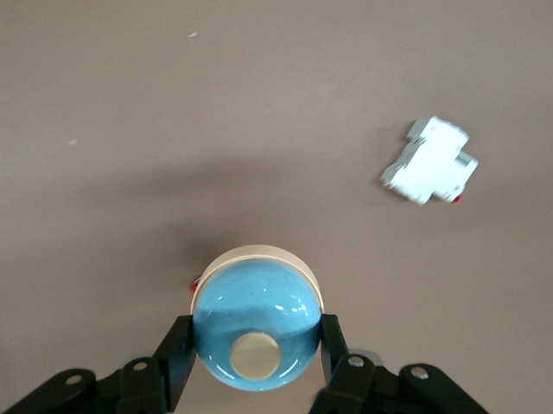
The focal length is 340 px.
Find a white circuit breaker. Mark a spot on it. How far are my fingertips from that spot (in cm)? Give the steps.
Where the fingertips would meet: pixel (256, 329), depth ≈ 16.4 cm
White circuit breaker: pixel (433, 167), depth ≈ 32.3 cm
Ahead = object depth − fingertip depth = 32.3 − 16.4 = 15.9 cm
Right of the fingertips ≈ 16.1 cm
Down from the fingertips ≈ -9.9 cm
Straight-line distance = √(ahead² + right² + down²) = √(15.9² + 16.1² + (-9.9)²) = 24.7 cm
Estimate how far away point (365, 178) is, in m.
0.358
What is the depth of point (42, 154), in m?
0.347
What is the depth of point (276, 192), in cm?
36.0
